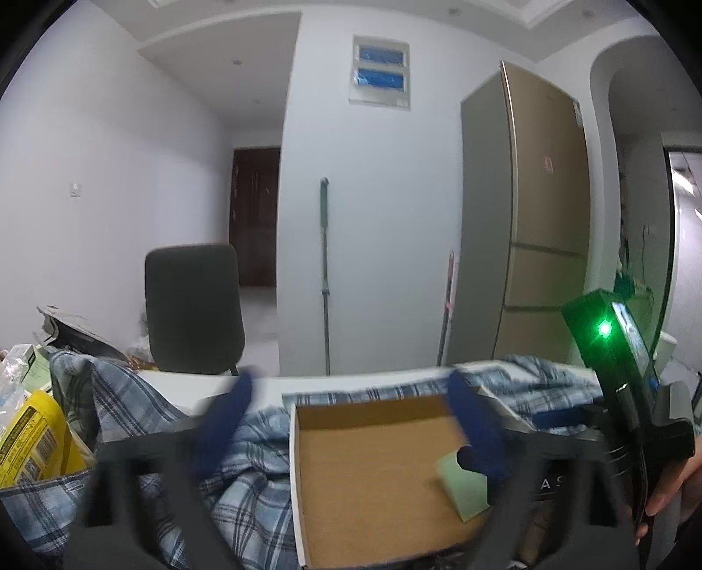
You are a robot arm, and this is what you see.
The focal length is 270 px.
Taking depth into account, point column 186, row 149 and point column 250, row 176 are 1.49 metres apart.
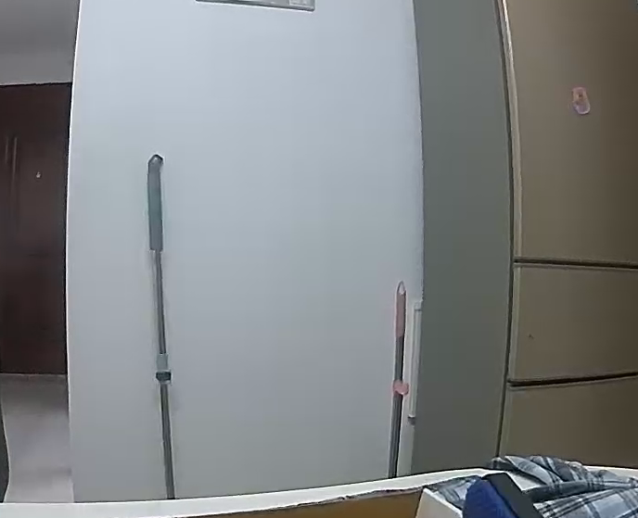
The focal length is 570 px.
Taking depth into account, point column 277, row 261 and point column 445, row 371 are 0.52 metres apart.
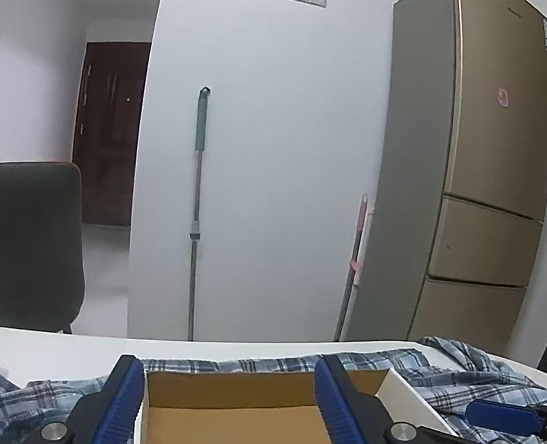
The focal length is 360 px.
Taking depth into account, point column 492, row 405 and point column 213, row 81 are 1.31 metres apart.
